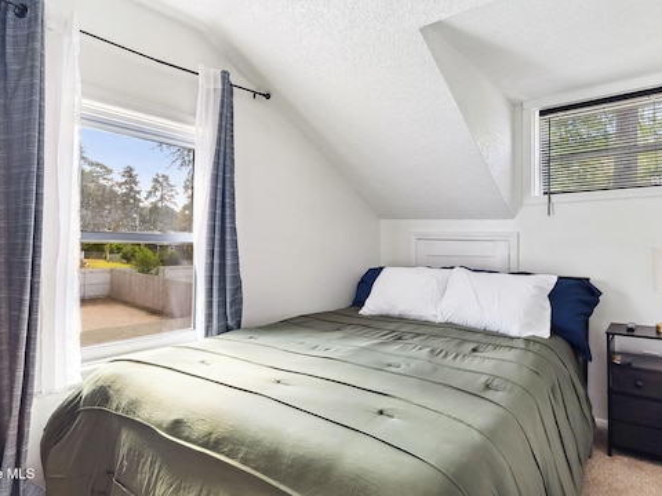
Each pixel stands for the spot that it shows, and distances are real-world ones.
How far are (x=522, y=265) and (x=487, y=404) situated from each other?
1815mm

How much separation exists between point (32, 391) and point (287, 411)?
118 cm

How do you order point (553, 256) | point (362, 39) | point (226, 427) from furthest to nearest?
point (553, 256) → point (362, 39) → point (226, 427)

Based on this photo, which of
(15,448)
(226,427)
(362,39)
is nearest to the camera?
(226,427)

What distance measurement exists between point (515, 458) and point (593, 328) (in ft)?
5.97

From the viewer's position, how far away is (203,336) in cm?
230

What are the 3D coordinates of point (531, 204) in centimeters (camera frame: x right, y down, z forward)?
(145, -31, 270)

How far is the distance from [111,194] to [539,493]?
88.9 inches

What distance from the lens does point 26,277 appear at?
1665mm

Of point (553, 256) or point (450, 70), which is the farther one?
point (553, 256)

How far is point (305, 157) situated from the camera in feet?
9.64

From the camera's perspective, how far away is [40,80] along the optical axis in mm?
1711

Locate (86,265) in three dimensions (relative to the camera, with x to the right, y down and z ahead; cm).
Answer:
(-119, 8, 207)

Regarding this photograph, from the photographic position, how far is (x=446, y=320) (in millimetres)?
2401

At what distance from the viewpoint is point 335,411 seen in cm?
114

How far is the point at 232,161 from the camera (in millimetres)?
2377

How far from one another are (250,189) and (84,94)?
3.13ft

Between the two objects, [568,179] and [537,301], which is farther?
[568,179]

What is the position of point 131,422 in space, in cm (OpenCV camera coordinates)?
(-67, 59, 141)

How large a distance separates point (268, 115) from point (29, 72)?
129 centimetres

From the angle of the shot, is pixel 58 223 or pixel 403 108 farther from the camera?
pixel 403 108

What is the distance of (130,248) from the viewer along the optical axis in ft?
7.25

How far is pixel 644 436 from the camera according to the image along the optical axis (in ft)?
6.23
